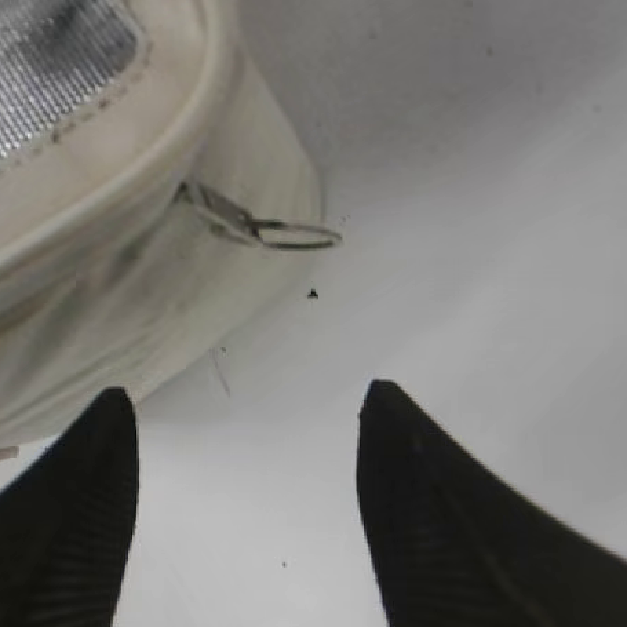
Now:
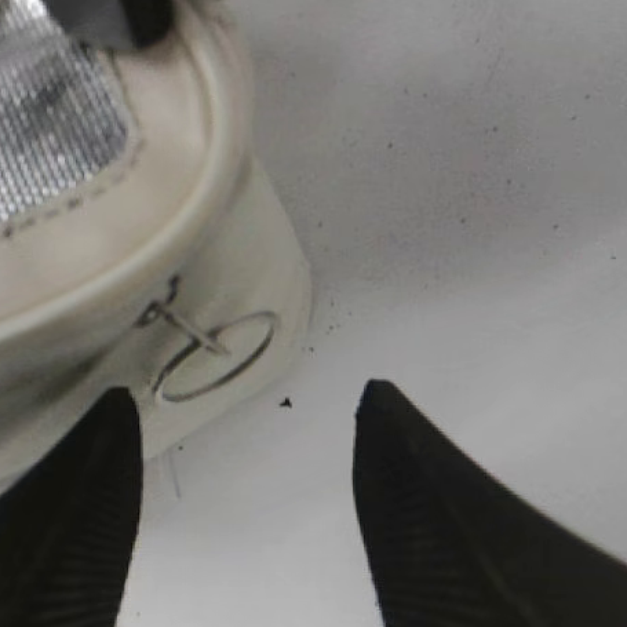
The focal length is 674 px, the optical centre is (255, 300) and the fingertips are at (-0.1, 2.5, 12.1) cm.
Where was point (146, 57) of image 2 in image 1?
out of view
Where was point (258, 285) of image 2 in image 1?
[272, 181]
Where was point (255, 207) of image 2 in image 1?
[254, 98]
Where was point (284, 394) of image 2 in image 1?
[310, 286]
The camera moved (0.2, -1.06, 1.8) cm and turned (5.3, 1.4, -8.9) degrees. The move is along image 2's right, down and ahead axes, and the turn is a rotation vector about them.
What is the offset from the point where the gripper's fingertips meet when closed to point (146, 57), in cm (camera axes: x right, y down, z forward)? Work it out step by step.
Same point in image 1: out of view, so can't triangulate
Depth by eye ~ 10.1 cm
Right of the camera = (x - centre x) * depth / focal length = (146 - 255) * 10.1 / 674 = -1.6 cm
Down from the camera = (y - centre y) * depth / focal length = (57 - 300) * 10.1 / 674 = -3.6 cm
From the fingertips = (right, down, depth) - fingertips = (-1.6, -3.6, 10.1) - (-0.1, 2.5, 12.1) = (-1.5, -6.1, -2.0) cm
Between the fingers? no
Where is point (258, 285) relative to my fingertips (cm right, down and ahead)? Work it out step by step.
Same point in image 1: (272, 181)
Lens distortion: small
Corrected for the turn = (272, 181) rotated by (-5.3, -1.4, 8.9) degrees = (269, 247)
Shift in y = 247 - 285 = -38 px
Pixels from centre = 247 - 300 = -53 px
Depth = (focal length * move down - pixels from centre * move ahead) / shift = (674 * (-1.06) - (-53) * 1.8) / (-38) = (-714.44 - (-95.4)) / (-38) = -619.04 / (-38) = 16.3 cm
Right of the camera = (x - centre x) * depth / focal length = (258 - 255) * 16.3 / 674 = 0.1 cm
Down from the camera = (y - centre y) * depth / focal length = (285 - 300) * 16.3 / 674 = -0.4 cm
From the fingertips = (right, down, depth) - fingertips = (0.1, -0.4, 16.3) - (-0.1, 2.5, 12.1) = (0.2, -2.9, 4.2) cm
Between the fingers? no
